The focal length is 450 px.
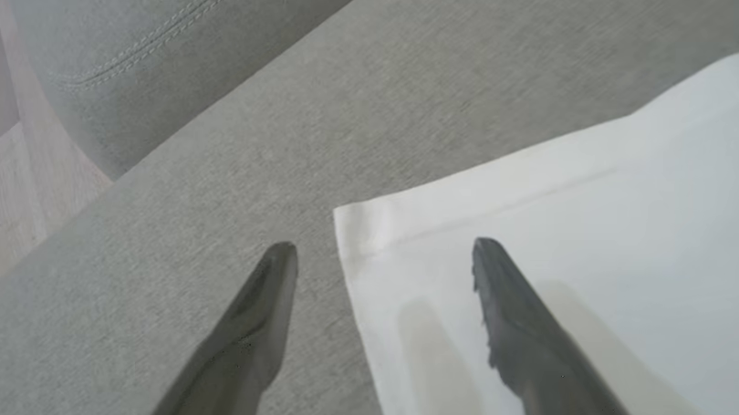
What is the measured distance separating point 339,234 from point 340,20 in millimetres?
120

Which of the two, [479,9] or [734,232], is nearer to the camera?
[734,232]

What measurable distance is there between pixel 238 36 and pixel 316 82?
0.157 metres

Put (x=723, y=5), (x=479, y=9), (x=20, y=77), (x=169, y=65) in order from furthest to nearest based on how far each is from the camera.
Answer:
(x=20, y=77) → (x=169, y=65) → (x=479, y=9) → (x=723, y=5)

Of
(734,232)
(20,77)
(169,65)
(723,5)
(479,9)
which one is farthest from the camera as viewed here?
(20,77)

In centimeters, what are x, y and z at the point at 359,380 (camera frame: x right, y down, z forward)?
(-0.3, 4.9, 12.6)

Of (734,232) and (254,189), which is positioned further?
(254,189)

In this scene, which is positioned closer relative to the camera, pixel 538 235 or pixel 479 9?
pixel 538 235

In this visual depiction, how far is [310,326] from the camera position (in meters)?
0.139

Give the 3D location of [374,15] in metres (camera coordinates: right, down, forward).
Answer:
(0.002, -0.087, 0.202)

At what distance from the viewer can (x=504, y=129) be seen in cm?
14.5

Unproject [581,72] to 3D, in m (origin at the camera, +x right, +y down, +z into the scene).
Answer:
(0.070, -0.045, 0.144)

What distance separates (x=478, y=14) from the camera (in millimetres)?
173

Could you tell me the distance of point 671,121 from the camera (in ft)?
0.409

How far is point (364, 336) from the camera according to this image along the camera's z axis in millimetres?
131

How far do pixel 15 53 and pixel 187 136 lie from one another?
1.087 metres

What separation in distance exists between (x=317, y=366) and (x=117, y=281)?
0.099m

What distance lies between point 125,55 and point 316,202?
23.4 centimetres

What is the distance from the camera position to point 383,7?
202mm

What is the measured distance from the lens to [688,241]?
0.111 meters

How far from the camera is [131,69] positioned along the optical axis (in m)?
0.310

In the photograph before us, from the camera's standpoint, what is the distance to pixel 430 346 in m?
0.124
